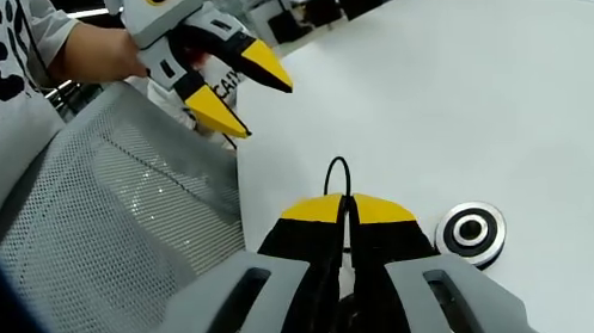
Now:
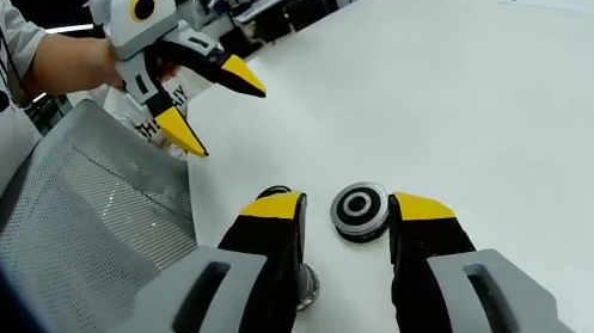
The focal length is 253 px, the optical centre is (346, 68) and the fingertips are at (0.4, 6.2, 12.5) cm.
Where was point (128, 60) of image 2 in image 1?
[149, 47]
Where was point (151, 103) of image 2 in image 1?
[179, 86]
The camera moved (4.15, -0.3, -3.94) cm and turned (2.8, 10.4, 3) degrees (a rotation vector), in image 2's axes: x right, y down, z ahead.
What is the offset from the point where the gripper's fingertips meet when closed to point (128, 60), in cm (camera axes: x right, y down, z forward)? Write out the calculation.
Match in image 1: (149, 47)
Lens distortion: too large to triangulate
Estimated depth ≈ 17.3 cm
Right of the camera ≈ -20.6 cm
Down from the camera ≈ -0.8 cm
From the fingertips = (right, down, depth) − fingertips = (-20.6, -0.8, 17.3) − (0.4, 6.2, 12.5) = (-21.0, -7.0, 4.8) cm
Would closing now pinch that exact spot? no
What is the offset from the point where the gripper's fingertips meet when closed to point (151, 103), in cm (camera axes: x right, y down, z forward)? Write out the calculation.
Match in image 1: (179, 86)
Lens distortion: too large to triangulate
Estimated depth ≈ 16.3 cm
Right of the camera ≈ -16.2 cm
Down from the camera ≈ 2.9 cm
From the fingertips = (right, down, depth) − fingertips = (-16.2, 2.9, 16.3) − (0.4, 6.2, 12.5) = (-16.6, -3.3, 3.8) cm
Would closing now pinch that exact spot? no
